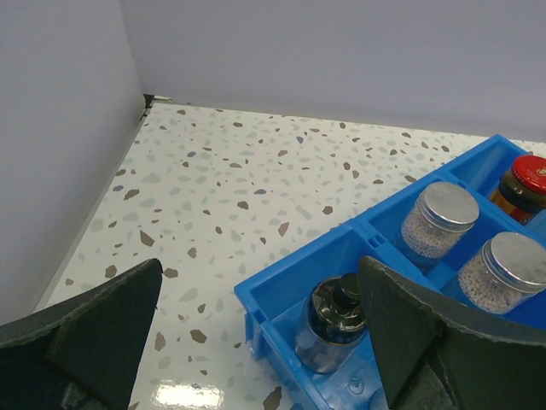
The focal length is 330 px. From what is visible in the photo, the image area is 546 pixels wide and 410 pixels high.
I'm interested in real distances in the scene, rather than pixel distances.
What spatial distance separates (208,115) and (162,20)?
0.583 ft

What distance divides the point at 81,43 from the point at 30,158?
0.190 meters

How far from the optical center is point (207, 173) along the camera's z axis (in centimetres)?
54.6

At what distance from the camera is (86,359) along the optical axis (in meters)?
0.089

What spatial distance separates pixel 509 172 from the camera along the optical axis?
416 mm

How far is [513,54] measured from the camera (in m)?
0.579

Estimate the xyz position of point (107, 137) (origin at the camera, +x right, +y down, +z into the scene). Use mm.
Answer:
(-294, -120, 566)

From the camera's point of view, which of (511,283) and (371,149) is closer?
(511,283)

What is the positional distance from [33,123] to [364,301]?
1.435ft

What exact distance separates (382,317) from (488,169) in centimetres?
50.2

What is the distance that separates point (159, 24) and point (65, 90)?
0.233 metres

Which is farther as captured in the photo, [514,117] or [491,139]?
[514,117]

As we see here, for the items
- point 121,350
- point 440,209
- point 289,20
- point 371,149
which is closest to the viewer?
point 121,350

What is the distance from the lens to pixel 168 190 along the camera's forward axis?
51.7cm

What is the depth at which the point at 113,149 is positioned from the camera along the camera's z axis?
1.943 feet

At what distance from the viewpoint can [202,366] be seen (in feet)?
1.175

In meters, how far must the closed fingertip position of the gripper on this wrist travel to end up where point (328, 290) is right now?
0.169

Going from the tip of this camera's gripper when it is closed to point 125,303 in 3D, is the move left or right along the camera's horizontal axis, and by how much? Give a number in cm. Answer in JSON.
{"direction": "left", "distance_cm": 4.4}

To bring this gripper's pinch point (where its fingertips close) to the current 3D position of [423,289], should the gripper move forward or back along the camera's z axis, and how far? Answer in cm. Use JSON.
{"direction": "back", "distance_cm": 4.6}

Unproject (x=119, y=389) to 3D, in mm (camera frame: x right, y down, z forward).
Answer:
(-52, 59, 106)

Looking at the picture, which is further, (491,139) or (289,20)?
(289,20)

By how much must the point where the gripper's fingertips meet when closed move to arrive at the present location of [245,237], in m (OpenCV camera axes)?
(-0.039, 0.017, 0.324)

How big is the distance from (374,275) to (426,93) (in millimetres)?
635

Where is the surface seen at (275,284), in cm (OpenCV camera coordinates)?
(-0.2, 7.6, 32.9)

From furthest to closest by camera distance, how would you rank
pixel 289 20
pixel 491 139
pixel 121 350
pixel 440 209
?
pixel 289 20 > pixel 491 139 > pixel 440 209 > pixel 121 350

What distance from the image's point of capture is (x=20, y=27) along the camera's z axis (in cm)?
35.8

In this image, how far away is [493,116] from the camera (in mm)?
676
